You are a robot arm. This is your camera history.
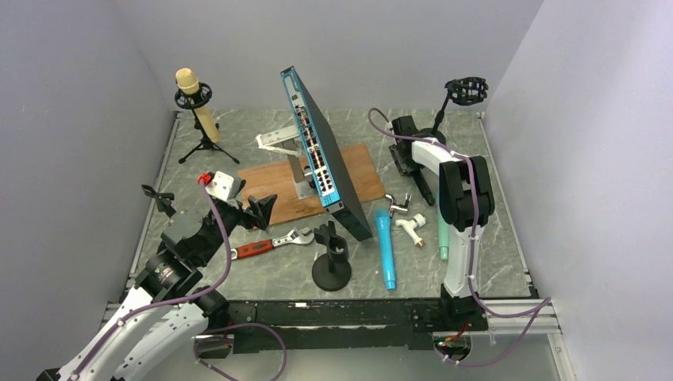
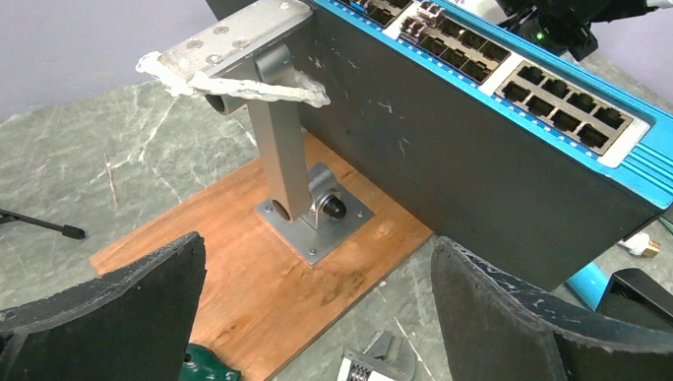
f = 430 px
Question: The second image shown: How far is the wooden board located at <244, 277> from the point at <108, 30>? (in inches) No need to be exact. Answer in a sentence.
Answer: The segment joining the wooden board located at <244, 277> and the point at <108, 30> has a length of 16 inches.

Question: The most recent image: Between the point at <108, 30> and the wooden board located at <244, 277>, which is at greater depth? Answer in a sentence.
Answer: Of the pair the point at <108, 30> and the wooden board located at <244, 277>, the one farther out is the point at <108, 30>.

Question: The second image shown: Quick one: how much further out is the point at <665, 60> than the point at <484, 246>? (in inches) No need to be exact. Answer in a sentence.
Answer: The point at <665, 60> is farther from the camera than the point at <484, 246> by 12 inches.

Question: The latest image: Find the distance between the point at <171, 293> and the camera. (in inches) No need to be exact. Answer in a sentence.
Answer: Looking through the camera, the point at <171, 293> is about 5 inches away.

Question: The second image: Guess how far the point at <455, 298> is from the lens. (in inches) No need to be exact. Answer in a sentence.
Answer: The range from the camera to the point at <455, 298> is 5 inches.

